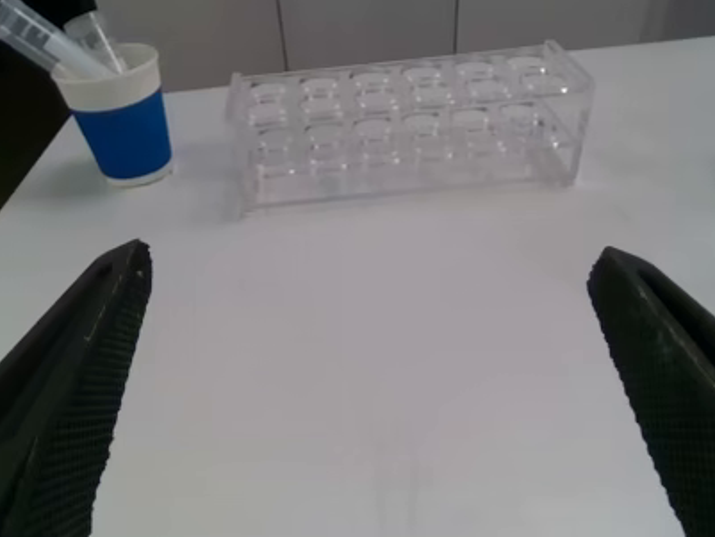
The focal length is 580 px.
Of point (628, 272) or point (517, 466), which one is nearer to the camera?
point (628, 272)

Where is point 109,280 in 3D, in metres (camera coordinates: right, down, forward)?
(-0.044, 0.002, 0.099)

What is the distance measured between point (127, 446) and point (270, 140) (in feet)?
0.72

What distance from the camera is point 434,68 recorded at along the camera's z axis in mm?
420

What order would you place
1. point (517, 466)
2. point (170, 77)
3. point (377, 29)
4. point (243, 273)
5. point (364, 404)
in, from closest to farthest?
point (517, 466), point (364, 404), point (243, 273), point (170, 77), point (377, 29)

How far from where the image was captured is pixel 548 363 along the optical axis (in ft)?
0.97

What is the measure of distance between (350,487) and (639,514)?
0.12 meters

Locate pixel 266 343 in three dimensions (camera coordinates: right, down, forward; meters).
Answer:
(-0.050, 0.041, 0.315)

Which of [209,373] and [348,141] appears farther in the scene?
[348,141]

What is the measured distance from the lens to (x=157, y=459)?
0.26m

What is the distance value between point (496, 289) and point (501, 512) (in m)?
0.14

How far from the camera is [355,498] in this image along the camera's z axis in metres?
0.24

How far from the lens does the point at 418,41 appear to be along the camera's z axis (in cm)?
136.7

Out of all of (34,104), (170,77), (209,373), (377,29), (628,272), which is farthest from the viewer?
(34,104)

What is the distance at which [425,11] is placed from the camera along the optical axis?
132.5cm

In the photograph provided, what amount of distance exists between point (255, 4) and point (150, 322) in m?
1.12

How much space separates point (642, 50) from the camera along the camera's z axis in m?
0.60

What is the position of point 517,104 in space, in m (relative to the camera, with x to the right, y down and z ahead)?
(0.104, -0.107, 0.388)

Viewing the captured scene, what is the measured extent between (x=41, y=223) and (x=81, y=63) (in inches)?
4.80

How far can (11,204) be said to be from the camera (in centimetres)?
44.7

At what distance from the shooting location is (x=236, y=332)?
32.2 cm

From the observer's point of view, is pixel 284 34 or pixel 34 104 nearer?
pixel 284 34

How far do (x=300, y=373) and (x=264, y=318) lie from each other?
0.05 m
